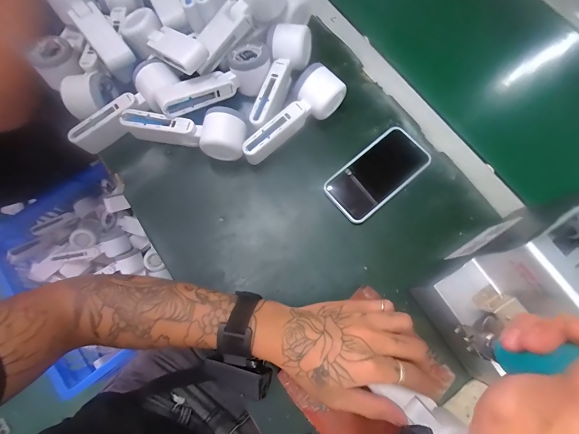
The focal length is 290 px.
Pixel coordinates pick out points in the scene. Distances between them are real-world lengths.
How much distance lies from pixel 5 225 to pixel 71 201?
149 mm

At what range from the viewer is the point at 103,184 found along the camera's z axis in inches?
29.18

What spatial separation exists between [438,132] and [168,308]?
423 millimetres

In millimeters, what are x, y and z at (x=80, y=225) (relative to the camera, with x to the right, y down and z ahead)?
(-540, 21, 756)

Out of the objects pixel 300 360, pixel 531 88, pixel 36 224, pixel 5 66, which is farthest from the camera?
pixel 36 224

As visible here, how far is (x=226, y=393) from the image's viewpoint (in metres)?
0.47

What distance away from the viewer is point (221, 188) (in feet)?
1.34

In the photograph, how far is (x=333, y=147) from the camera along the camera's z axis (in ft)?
1.34

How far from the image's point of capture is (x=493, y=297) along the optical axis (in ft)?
0.94

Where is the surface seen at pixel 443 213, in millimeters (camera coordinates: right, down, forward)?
(209, -5, 398)

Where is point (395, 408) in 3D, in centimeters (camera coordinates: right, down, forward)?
(9.8, 17.7, 27.0)

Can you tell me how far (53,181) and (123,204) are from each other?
0.584 feet

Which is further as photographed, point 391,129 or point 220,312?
point 391,129

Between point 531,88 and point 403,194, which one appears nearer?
point 403,194

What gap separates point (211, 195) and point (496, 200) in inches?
15.11

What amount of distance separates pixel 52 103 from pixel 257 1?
33.4 cm

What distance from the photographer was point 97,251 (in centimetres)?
69.5

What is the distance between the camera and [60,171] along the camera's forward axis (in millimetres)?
681

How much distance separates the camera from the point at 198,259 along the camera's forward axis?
37.4cm

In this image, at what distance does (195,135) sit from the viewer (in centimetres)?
38.5

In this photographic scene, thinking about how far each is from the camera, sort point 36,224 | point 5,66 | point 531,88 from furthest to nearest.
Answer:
point 36,224
point 531,88
point 5,66

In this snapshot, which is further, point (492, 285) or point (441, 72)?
point (441, 72)

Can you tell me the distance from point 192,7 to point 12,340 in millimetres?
411
